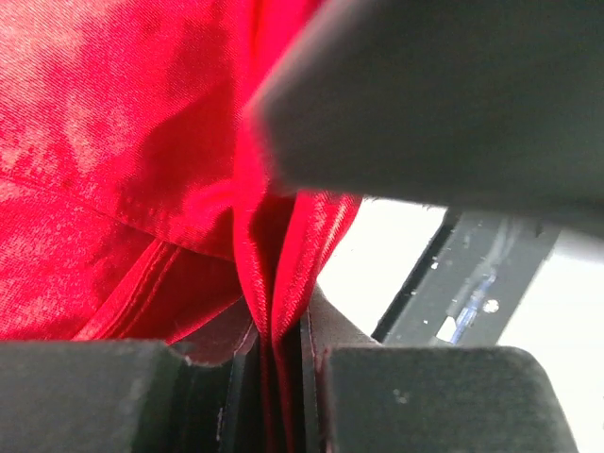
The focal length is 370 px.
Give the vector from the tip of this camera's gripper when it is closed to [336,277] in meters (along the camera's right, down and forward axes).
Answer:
(0.022, 0.004, 0.030)

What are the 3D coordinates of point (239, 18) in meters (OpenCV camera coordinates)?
(-0.021, -0.069, 0.120)

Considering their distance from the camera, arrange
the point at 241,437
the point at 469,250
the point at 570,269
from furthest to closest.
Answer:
the point at 570,269
the point at 469,250
the point at 241,437

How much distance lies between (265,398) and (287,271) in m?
0.030

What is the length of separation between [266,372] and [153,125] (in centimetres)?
8.2

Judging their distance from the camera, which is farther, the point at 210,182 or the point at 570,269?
the point at 570,269

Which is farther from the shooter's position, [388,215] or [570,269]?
[570,269]

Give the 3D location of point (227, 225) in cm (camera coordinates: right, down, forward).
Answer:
(-2.6, -0.2, 12.6)

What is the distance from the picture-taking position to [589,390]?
0.435 metres

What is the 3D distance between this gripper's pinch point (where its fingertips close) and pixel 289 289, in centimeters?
6.3

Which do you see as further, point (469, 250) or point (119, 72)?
point (469, 250)

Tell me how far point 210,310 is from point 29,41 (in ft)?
0.310

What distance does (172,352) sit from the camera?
0.040m

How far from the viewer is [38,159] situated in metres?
0.099

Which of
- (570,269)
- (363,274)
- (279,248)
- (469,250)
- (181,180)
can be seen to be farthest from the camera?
(570,269)

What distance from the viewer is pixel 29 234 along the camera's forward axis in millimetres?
103

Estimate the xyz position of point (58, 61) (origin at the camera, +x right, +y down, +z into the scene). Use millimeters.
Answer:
(-67, -46, 100)

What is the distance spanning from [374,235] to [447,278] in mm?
80

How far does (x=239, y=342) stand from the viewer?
78 millimetres

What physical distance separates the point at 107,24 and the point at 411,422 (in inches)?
4.85

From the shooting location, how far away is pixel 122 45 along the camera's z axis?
0.351 feet

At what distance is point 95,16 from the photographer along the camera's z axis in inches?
4.00

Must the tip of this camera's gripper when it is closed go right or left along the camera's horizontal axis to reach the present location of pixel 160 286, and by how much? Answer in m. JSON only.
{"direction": "left", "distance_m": 0.042}

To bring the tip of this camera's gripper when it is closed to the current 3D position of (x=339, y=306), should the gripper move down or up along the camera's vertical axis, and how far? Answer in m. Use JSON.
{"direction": "down", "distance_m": 0.019}

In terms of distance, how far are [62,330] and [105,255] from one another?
2.6 cm

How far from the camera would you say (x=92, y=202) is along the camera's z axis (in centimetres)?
10.8

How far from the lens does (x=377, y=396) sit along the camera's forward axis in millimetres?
31
